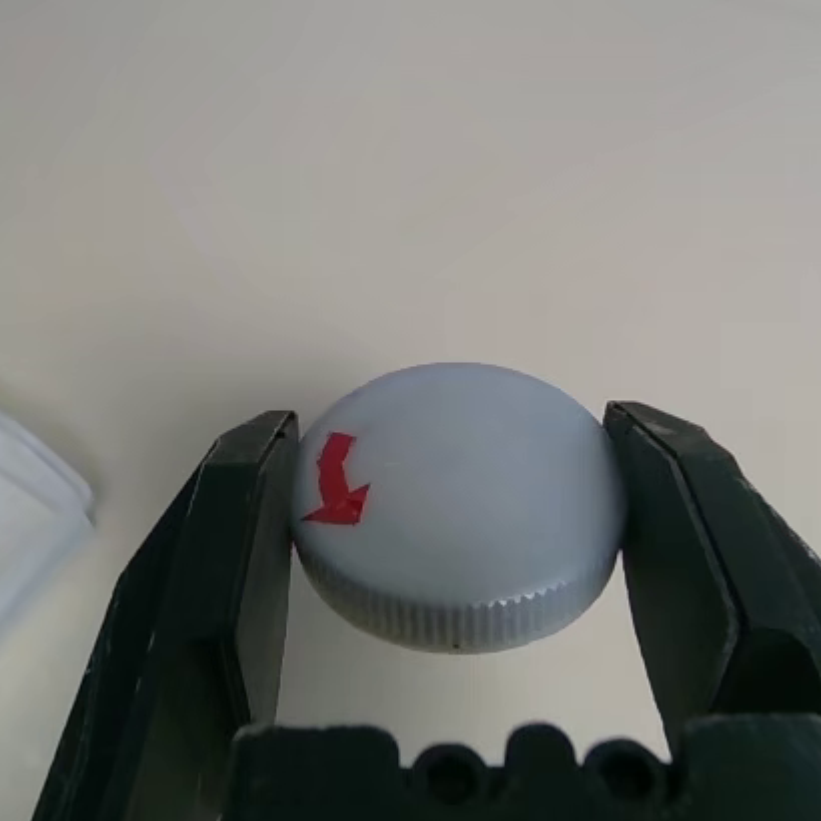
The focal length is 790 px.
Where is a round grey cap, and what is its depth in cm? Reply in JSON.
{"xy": [459, 487], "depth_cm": 11.0}
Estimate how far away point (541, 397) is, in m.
0.125
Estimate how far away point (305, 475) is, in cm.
11.6
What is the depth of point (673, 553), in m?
0.095
